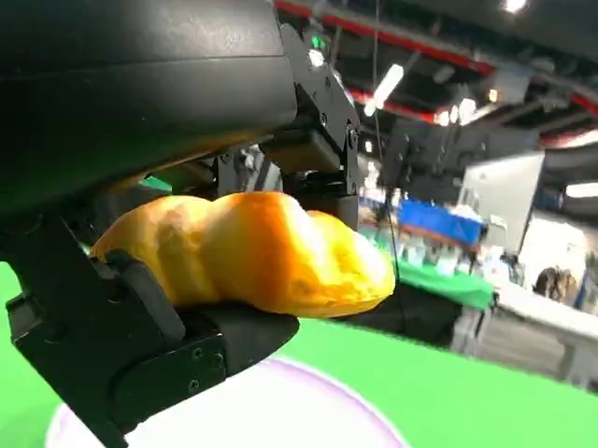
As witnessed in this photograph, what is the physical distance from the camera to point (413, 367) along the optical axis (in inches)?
17.59

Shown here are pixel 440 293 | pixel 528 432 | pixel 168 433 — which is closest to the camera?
pixel 168 433

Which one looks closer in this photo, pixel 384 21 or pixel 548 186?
pixel 384 21

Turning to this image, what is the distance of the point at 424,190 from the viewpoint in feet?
7.861

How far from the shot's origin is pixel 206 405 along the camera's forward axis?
24.4 centimetres

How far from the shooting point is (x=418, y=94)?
17.954 ft

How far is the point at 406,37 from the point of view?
13.488 ft

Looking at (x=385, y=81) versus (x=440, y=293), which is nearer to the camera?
(x=440, y=293)

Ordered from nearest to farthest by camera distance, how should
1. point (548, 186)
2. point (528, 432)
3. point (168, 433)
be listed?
1. point (168, 433)
2. point (528, 432)
3. point (548, 186)

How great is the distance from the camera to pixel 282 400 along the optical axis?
0.898ft

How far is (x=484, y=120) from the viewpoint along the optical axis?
519.1cm

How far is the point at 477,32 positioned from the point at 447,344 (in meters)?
4.090

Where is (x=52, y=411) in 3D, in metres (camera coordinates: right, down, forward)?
(-0.142, 0.106, 0.205)

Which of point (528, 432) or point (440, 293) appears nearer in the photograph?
point (528, 432)

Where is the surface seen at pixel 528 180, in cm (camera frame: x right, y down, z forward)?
(77.3, -15.5, 125.8)

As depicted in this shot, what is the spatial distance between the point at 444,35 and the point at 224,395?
469.2 cm

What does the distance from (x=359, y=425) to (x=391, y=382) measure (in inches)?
5.42

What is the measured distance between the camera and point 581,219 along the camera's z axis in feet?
15.971

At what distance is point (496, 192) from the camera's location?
1427mm

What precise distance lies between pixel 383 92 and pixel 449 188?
3704 millimetres

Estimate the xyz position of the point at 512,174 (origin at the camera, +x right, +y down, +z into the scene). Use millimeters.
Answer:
(775, -192, 1358)

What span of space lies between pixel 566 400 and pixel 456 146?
6.517 ft

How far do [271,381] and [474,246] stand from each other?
3.060ft
